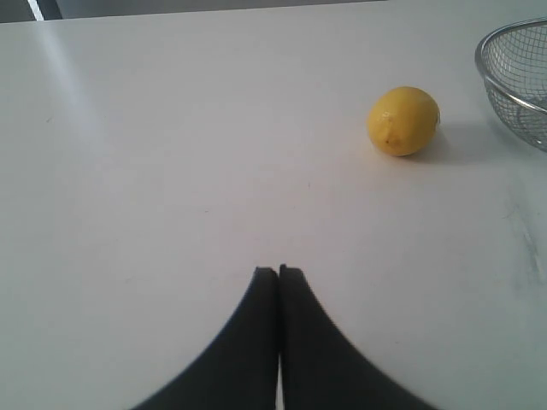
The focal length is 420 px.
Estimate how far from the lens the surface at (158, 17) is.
Looks like 26.1 in.
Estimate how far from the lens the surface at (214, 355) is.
Looks like 2.9 in.
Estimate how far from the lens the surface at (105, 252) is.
Looks like 11.7 in.
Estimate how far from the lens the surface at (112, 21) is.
Looks like 25.8 in.
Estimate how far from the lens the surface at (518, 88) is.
Looks like 16.6 in.
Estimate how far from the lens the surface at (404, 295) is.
Looks like 10.3 in.
